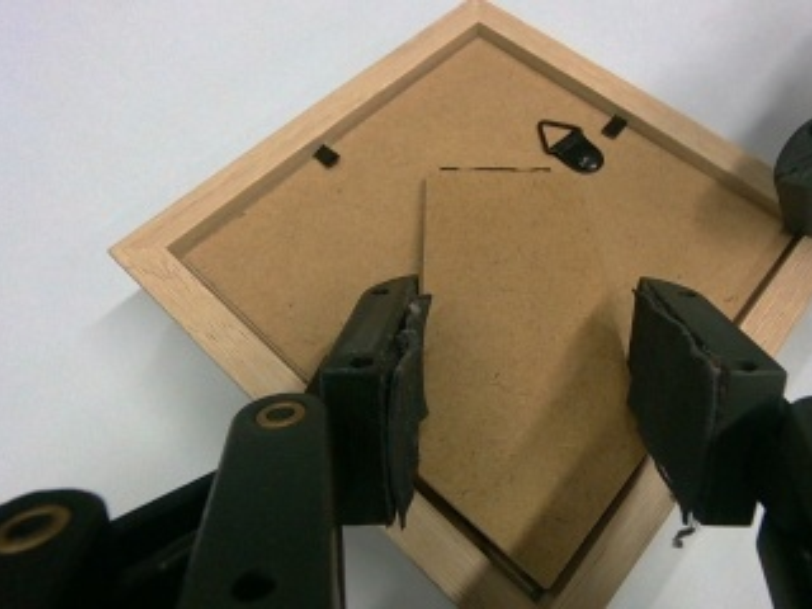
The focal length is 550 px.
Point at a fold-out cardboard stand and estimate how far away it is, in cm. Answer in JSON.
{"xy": [511, 369], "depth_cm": 9.5}
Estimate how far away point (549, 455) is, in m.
0.098
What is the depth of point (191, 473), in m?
0.126
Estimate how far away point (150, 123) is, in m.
0.174
